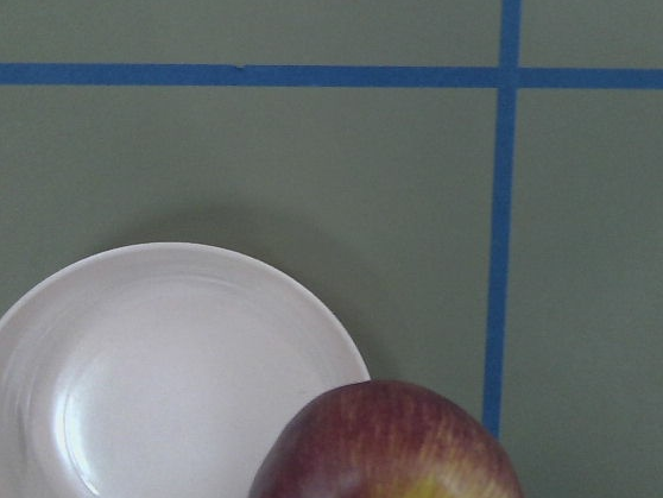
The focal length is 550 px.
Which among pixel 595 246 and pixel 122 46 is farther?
pixel 595 246

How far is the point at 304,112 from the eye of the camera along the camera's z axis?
0.906 ft

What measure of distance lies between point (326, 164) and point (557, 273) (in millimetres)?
137

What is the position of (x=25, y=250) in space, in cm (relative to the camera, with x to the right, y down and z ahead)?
(-15.5, 0.1, 28.2)

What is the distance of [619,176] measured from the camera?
0.288 meters

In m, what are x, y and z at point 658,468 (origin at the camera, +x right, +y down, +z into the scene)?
(0.188, 0.126, 0.313)

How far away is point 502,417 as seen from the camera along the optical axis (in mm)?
304

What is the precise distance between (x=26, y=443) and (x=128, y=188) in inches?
5.64

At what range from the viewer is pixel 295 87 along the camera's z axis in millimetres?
274

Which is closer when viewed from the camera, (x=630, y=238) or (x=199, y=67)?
(x=199, y=67)

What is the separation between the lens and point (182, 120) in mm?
274

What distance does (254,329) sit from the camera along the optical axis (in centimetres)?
28.1

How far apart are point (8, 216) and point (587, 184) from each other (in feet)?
0.975

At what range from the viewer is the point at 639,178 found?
0.288 metres

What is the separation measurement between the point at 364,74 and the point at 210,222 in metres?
0.108

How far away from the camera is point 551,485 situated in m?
0.312

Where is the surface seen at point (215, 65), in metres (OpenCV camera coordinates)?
(-0.057, -0.090, 0.270)

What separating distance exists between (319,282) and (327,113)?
0.087 meters

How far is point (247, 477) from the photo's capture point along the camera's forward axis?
294 millimetres

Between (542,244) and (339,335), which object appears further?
(542,244)

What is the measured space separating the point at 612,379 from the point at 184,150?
10.29 inches
